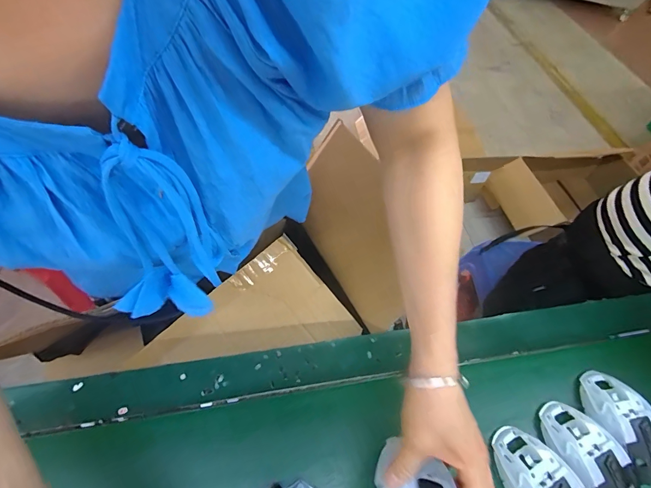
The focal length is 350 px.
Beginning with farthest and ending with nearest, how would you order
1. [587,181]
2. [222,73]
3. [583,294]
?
[587,181] → [583,294] → [222,73]

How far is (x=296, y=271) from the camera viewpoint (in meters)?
0.498

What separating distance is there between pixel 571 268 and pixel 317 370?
1.759 feet

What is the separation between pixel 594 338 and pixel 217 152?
553 mm

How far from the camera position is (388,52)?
19.1cm

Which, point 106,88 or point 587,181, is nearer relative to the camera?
point 106,88

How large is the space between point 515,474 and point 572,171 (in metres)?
1.648

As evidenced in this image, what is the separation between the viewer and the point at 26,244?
0.209 metres

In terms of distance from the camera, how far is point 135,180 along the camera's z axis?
20.3cm

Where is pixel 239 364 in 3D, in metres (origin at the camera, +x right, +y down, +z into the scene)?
(-0.104, 0.145, 0.439)

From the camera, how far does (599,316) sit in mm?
506

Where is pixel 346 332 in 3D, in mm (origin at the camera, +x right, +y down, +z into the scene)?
(30, 125, 510)

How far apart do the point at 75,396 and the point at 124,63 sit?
41.1 centimetres

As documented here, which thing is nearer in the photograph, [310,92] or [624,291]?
[310,92]

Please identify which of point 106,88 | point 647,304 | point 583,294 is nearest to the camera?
point 106,88

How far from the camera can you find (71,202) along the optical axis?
188 millimetres

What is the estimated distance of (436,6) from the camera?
18.2 centimetres

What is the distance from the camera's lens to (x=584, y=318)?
50.2 centimetres

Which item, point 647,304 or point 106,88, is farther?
point 647,304

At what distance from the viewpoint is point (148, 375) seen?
0.424m

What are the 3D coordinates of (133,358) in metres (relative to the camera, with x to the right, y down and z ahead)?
(-0.255, 0.152, 0.485)

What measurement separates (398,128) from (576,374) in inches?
16.30
